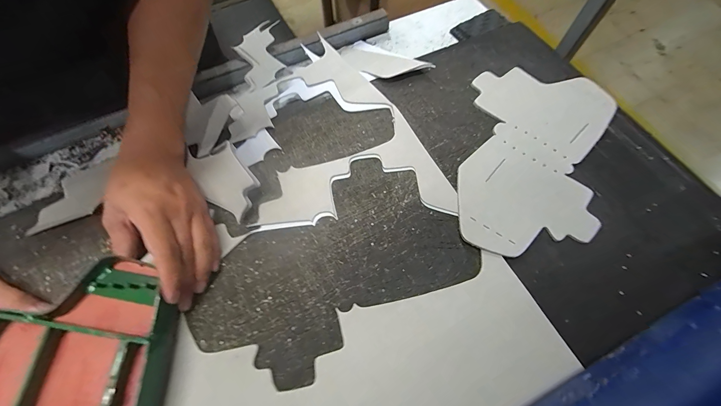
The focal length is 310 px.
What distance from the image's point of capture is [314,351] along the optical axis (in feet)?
0.928

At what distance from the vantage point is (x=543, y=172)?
1.187 ft

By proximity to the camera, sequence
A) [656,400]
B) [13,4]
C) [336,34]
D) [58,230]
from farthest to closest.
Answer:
1. [336,34]
2. [58,230]
3. [13,4]
4. [656,400]

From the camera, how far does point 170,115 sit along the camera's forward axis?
0.326 metres

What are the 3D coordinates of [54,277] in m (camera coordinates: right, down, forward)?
(-0.310, 0.076, 0.319)

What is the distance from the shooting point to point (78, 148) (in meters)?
0.421

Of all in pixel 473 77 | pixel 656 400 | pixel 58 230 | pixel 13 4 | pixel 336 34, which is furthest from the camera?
pixel 336 34

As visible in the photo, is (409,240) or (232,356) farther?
(409,240)

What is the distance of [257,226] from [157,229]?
0.090 m

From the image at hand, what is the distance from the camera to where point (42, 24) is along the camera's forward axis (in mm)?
275

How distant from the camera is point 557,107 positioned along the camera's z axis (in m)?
0.399

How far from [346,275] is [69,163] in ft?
1.318

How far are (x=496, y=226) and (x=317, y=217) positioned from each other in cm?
18.8

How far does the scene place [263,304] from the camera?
0.992 feet

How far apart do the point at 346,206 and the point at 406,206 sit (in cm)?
6.7

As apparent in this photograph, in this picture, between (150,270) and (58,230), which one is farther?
(58,230)

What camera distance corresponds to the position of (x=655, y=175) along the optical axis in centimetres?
36.0

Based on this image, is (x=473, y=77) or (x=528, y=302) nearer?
(x=528, y=302)

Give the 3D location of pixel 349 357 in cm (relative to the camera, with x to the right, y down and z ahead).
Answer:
(-0.9, 13.8, 28.1)

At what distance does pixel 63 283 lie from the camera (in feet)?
1.034

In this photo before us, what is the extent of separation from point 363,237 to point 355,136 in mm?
133

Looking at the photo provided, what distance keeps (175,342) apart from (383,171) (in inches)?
10.48

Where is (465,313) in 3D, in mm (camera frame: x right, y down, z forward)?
(98, 103, 294)
